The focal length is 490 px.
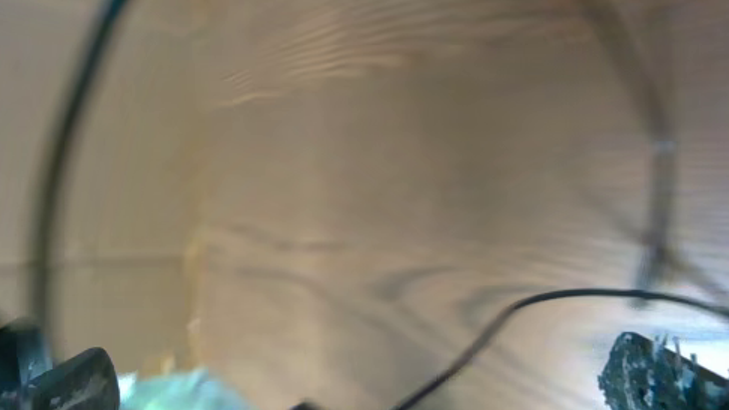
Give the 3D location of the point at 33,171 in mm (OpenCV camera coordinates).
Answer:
(-487, -49, 696)

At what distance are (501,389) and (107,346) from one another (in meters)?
0.666

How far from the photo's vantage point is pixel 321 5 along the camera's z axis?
0.572 meters

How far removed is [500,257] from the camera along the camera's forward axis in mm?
384

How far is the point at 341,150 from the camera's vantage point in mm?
537

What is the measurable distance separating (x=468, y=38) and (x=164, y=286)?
2.188 feet

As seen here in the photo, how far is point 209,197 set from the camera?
0.810 metres

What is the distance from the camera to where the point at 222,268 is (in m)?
0.767

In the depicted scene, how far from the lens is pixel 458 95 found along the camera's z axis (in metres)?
0.417

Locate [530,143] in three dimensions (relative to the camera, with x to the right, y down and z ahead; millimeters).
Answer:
(123, -45, 366)

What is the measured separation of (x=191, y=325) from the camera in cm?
86.4

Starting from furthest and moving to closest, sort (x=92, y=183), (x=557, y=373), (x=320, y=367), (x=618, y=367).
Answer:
(x=92, y=183) → (x=320, y=367) → (x=557, y=373) → (x=618, y=367)

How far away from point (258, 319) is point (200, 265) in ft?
0.711

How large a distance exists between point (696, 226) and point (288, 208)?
17.36 inches

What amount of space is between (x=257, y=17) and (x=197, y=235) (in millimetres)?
384

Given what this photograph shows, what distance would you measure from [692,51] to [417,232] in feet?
0.799

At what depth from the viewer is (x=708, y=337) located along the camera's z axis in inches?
10.99

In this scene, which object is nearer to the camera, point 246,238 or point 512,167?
point 512,167

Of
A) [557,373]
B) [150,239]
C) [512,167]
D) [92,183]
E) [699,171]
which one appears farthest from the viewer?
[150,239]

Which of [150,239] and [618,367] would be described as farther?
[150,239]

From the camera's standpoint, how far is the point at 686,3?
0.956 feet

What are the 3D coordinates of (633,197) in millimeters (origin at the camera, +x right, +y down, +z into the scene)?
(169, -5, 311)

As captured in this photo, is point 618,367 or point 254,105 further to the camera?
point 254,105
